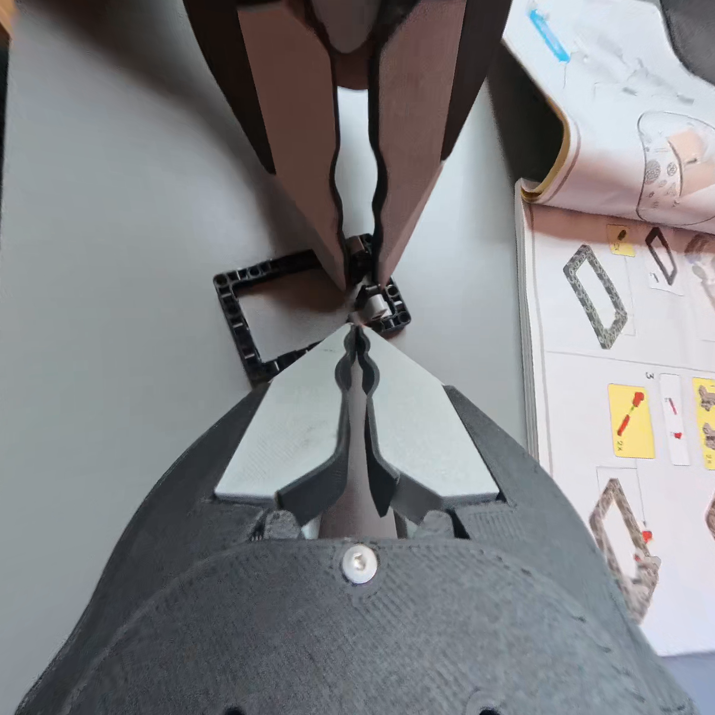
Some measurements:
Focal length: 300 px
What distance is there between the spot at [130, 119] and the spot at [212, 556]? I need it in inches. That's roughly 8.5 in.
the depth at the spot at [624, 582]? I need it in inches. Roughly 6.2 in from the viewpoint.
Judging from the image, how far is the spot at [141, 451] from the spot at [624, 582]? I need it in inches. roughly 9.8 in
